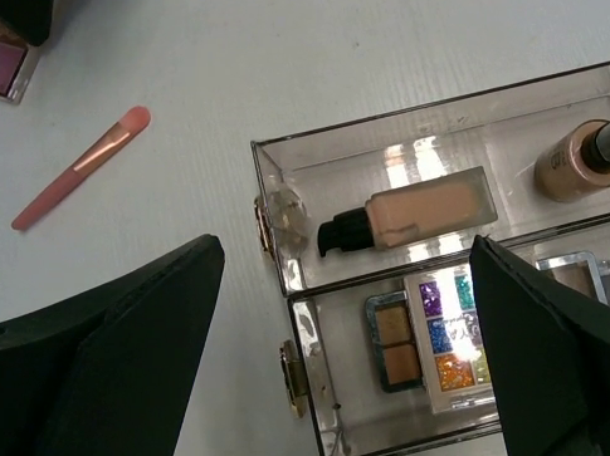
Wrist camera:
Spin the picture a full turn in its own plane. Which side of the black cap at (x=347, y=231) is the small brown bottle at (x=596, y=156) on then, right or left?
Answer:
Right
Trimming the picture from its left side, which would disappear sooner: the black cap at (x=347, y=231) or the multicoloured palette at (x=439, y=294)?
Answer:
The black cap
Would the NumPy slice img[:, img.shape[1] // 2:] include the multicoloured palette?
Answer:
Yes
Drag the small brown bottle at (x=596, y=156) horizontally toward the nearest side edge of the frame. Which of its sides is at the back, right or left?
Answer:
Left
